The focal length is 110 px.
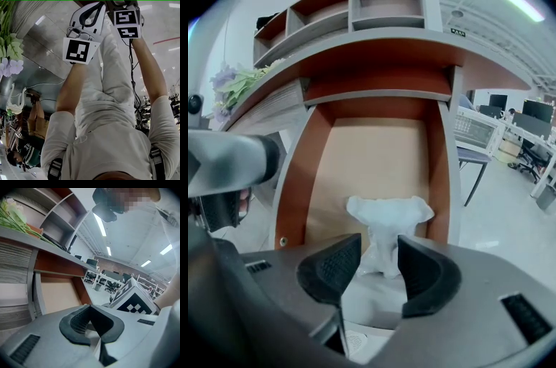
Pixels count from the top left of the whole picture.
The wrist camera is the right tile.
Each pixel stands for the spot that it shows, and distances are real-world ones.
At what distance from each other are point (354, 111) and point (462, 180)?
1.240 meters

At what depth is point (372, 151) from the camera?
16.0 cm

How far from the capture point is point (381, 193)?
14.3 cm

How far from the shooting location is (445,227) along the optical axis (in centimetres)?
7.8

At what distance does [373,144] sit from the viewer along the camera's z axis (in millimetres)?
163

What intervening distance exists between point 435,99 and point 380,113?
0.096m

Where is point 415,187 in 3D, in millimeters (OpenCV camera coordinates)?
(60, 5, 138)

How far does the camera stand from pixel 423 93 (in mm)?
94

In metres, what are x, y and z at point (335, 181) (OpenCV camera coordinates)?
(-0.054, -0.004, 0.157)

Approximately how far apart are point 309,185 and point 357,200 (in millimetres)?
83

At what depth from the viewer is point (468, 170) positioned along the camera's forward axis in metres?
0.976

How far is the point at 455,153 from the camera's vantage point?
0.084 meters

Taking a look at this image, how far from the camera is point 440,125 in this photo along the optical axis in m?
0.102

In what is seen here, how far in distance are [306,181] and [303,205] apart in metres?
0.035

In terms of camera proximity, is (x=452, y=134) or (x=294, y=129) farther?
(x=294, y=129)

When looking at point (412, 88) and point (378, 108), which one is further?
point (378, 108)

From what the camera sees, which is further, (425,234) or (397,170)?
(397,170)

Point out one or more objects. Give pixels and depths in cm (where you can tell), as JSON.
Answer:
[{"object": "white crumpled paper", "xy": [390, 215]}, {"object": "open drawer", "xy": [373, 162], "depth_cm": 15.5}]
